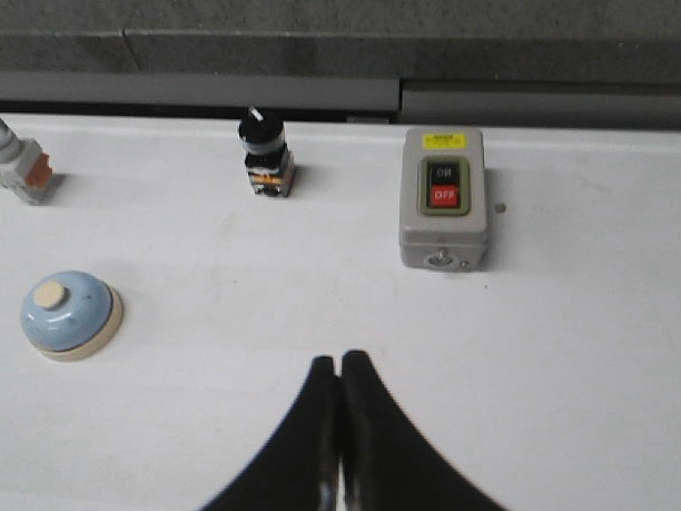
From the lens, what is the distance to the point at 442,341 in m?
0.372

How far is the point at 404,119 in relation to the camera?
0.501 meters

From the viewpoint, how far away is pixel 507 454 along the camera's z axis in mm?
329

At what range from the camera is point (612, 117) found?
0.465m

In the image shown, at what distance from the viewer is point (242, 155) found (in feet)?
1.587

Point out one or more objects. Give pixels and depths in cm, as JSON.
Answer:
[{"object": "bell", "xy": [71, 315], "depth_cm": 36.5}, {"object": "black-capped switch", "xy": [265, 151], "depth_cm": 40.9}]

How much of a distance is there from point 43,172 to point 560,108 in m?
0.434

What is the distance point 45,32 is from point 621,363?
0.495m

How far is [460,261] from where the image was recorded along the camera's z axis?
0.389 metres

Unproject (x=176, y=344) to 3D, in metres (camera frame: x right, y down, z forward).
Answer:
(-0.115, 0.062, 0.386)

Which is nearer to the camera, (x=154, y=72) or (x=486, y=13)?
(x=486, y=13)

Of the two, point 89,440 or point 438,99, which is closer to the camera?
point 89,440

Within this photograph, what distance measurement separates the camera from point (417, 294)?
1.293 ft

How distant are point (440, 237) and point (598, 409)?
14.2cm

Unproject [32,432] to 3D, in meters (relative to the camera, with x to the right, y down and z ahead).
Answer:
(-0.198, 0.114, 0.356)

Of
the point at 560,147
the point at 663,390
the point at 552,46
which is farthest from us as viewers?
the point at 560,147

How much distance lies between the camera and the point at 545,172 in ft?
1.470

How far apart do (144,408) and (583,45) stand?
1.290 ft
